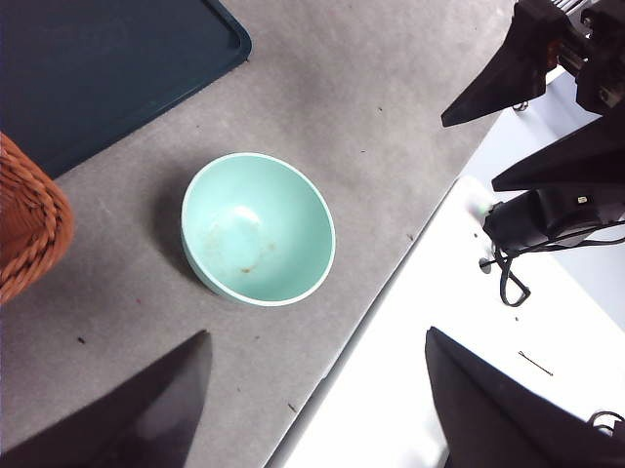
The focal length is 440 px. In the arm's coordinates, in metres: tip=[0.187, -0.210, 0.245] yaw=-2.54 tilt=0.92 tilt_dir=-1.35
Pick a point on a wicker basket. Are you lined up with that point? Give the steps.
Wicker basket: at (35, 214)
Spot straight below the gripper: (177, 415)
Offset right in the picture ~ -0.105 m
Offset up in the picture ~ 0.099 m
Picture right, in the arm's axes = (cos(yaw), sin(yaw)) = (cos(-2.54), sin(-2.54)) = (-0.824, -0.566)
Picture up, in the arm's axes = (-sin(yaw), cos(yaw)) = (0.566, -0.824)
Move = offset right * picture right + offset up * picture up = -0.105 * (-0.824, -0.566) + 0.099 * (0.566, -0.824) = (0.143, -0.022) m
Target = tip + move = (0.187, -0.210) + (0.143, -0.022) = (0.330, -0.232) m
Distance to move = sqrt(0.143**2 + (-0.022)**2) = 0.145 m
Lined up (within 0.02 m)? 0.145 >= 0.02, so no
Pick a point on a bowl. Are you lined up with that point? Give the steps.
Bowl: at (259, 239)
Spot straight below the gripper: (177, 415)
Offset right in the picture ~ 0.047 m
Offset up in the picture ~ 0.141 m
Picture right, in the arm's axes = (cos(yaw), sin(yaw)) = (cos(-2.54), sin(-2.54)) = (-0.824, -0.566)
Picture up, in the arm's axes = (-sin(yaw), cos(yaw)) = (0.566, -0.824)
Move = offset right * picture right + offset up * picture up = 0.047 * (-0.824, -0.566) + 0.141 * (0.566, -0.824) = (0.041, -0.143) m
Target = tip + move = (0.187, -0.210) + (0.041, -0.143) = (0.228, -0.353) m
Distance to move = sqrt(0.041**2 + (-0.143)**2) = 0.149 m
Lined up (within 0.02 m)? 0.149 >= 0.02, so no
